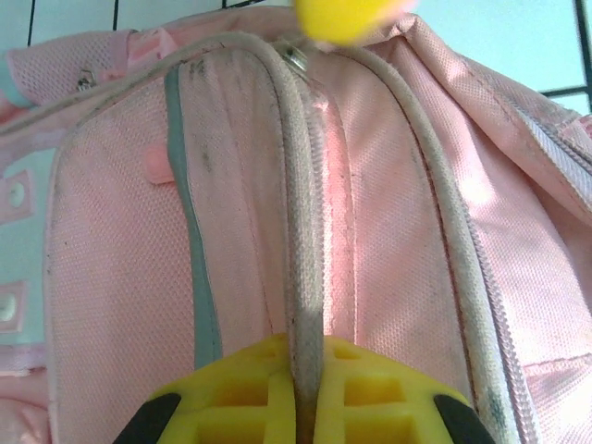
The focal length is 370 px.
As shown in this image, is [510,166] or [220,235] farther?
[510,166]

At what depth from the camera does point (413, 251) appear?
10.9 cm

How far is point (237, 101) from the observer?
0.11m

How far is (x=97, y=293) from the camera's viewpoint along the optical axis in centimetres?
14.2

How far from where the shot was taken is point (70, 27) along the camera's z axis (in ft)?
1.01

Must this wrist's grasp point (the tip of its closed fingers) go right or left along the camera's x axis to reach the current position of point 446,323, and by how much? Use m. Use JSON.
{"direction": "right", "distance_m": 0.040}

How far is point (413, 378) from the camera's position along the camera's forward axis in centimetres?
7.0

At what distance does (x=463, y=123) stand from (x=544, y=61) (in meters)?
0.08

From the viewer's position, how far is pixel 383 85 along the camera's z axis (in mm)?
128

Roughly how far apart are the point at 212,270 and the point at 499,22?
191 mm

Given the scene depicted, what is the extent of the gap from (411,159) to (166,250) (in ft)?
0.29

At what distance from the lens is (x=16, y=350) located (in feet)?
0.55

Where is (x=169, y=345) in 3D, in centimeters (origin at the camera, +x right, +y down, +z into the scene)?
(-4.3, 4.2, 12.6)

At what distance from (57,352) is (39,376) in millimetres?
32

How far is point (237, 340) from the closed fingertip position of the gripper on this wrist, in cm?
2.6

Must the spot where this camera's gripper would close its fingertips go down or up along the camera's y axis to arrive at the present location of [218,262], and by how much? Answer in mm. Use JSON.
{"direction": "up", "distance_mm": 22}

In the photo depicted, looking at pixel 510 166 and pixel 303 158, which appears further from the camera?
pixel 510 166

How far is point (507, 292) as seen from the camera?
0.433 ft

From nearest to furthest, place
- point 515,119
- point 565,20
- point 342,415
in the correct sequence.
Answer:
point 342,415
point 515,119
point 565,20

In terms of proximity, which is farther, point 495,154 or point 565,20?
point 565,20

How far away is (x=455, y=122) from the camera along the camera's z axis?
13.9 centimetres

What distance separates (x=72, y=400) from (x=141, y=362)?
0.04m

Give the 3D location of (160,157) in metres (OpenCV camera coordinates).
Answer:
(-0.048, -0.024, 0.131)

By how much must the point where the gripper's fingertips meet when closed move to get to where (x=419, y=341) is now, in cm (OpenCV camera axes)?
(3.3, -0.1, 0.8)

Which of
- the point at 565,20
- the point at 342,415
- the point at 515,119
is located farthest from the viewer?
the point at 565,20

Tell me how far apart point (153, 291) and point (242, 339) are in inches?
1.66

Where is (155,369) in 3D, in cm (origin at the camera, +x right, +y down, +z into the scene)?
(-4.9, 5.1, 12.8)
